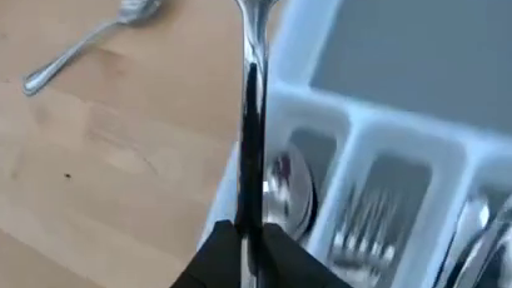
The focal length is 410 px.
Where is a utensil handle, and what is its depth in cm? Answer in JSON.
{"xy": [38, 79], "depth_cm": 38.6}
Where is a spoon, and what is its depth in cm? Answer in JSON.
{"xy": [140, 3], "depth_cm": 33.8}
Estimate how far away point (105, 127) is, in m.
0.348
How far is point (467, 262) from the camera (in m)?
0.204
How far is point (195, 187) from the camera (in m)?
0.307
